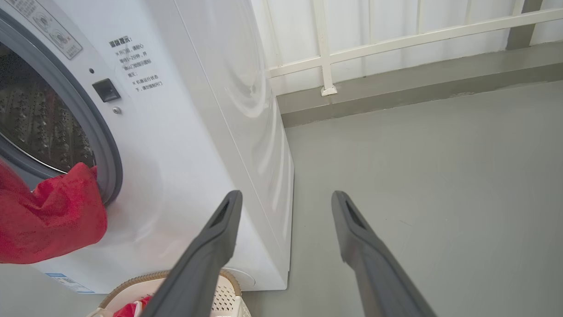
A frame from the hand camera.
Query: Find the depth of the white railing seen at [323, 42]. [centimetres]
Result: The depth is 92.1 centimetres.
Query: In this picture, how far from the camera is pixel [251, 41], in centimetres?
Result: 45.4 centimetres.
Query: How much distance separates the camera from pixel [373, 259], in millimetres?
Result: Somewhere near 67 millimetres.
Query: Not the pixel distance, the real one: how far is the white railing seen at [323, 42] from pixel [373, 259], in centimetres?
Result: Best guess: 100.1 centimetres.
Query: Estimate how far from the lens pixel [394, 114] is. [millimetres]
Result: Its depth is about 898 millimetres.
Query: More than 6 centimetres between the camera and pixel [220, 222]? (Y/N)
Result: Y
